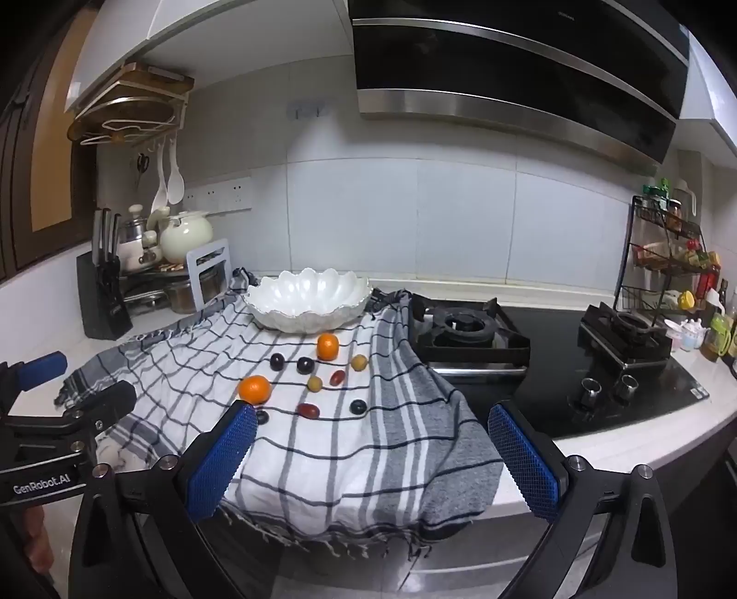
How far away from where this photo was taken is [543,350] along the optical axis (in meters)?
0.492

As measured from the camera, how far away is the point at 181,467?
2.45 inches

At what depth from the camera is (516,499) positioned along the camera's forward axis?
225 mm

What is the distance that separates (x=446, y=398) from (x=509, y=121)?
59.0 centimetres

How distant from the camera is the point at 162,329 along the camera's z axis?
530mm

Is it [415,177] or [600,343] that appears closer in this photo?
[600,343]

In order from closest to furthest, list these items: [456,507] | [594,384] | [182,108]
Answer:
[456,507], [594,384], [182,108]

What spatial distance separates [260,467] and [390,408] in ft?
0.593

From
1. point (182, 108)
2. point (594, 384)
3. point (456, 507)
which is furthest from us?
point (182, 108)

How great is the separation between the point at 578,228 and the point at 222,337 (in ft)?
3.150

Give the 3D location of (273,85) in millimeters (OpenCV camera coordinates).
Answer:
(-265, -619, 535)

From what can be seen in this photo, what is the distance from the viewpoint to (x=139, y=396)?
13.43 inches

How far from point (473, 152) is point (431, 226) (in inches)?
8.96

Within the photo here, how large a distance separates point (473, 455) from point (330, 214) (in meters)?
0.631

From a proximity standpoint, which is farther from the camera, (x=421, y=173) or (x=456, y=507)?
(x=421, y=173)

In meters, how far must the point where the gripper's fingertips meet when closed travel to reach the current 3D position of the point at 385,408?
0.244

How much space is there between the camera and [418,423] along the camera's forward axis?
33.0cm

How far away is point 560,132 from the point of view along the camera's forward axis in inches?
17.59

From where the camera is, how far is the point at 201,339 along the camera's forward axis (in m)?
0.524

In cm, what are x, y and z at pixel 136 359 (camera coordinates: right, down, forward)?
(-48.2, 8.7, 42.6)

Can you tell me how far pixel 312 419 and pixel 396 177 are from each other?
575mm

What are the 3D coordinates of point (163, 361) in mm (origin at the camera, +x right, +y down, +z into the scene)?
(-408, 86, 438)

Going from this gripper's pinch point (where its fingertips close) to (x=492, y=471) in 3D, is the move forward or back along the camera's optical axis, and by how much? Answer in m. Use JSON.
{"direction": "forward", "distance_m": 0.119}

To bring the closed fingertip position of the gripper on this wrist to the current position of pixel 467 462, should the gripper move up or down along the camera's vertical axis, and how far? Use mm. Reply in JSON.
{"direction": "down", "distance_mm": 119}

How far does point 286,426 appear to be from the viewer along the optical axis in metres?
0.335

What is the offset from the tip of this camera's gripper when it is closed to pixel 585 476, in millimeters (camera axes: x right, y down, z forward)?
(62, 11, -73)

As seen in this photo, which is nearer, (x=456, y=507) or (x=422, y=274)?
(x=456, y=507)
